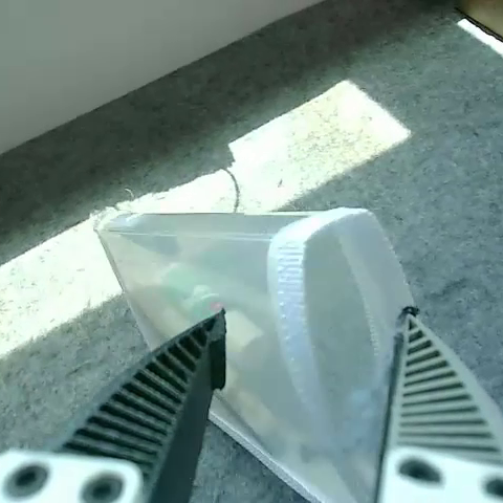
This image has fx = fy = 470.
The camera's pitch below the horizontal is 60°.
